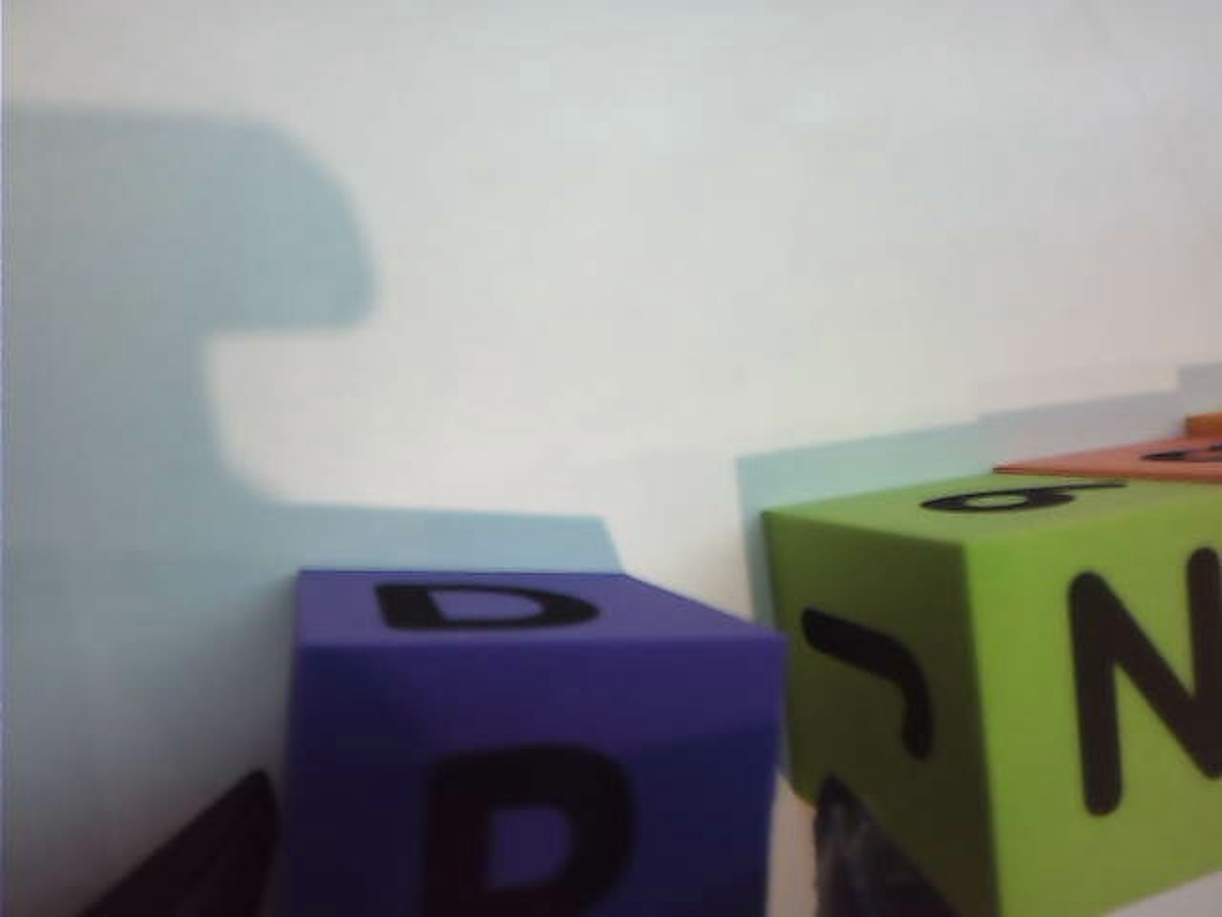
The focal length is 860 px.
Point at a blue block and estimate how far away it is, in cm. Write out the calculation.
Position in the image: (520, 744)
Opposite edges: (290, 743), (775, 747)
Size in the image = √((775 − 290)² + (747 − 743)²) = 485 px
Physical size ≈ 4.8 cm
Depth = focal length × physical size ÷ size in the image = 860 × 4.8 ÷ 485 = 8.5 cm
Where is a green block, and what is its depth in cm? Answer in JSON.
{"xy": [974, 635], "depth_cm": 10.3}
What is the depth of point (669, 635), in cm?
9.0
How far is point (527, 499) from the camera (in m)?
0.14
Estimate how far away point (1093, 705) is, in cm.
10.9
